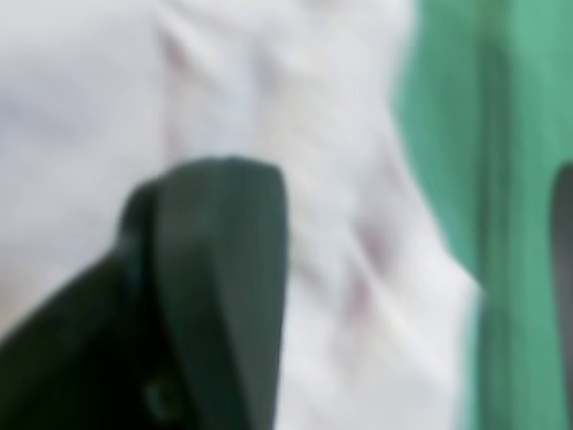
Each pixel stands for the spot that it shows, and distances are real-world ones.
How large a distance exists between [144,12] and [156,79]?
0.076 ft

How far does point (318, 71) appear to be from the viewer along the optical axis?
21.1 cm

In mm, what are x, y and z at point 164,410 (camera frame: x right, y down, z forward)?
(-15, 24, 92)

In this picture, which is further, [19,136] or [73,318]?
[19,136]

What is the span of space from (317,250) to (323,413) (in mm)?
43

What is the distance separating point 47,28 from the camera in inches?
7.84

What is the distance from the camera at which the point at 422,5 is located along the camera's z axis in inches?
8.62

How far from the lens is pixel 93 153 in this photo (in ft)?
0.62

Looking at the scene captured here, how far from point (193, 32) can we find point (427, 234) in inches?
3.25

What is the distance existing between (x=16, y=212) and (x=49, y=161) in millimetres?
14

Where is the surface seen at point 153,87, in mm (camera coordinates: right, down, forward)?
(-32, -31, 194)

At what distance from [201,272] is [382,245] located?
121mm

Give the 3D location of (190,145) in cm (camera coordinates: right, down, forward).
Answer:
(-2.2, -1.7, 19.0)

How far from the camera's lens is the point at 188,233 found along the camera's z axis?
8.7 centimetres

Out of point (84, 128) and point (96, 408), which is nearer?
point (96, 408)

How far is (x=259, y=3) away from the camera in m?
0.21

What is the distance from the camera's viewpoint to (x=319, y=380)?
0.19 metres

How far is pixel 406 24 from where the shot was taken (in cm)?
21.7

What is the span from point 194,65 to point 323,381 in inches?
3.49

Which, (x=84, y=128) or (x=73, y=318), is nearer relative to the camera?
(x=73, y=318)

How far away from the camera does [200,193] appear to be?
9.2 centimetres
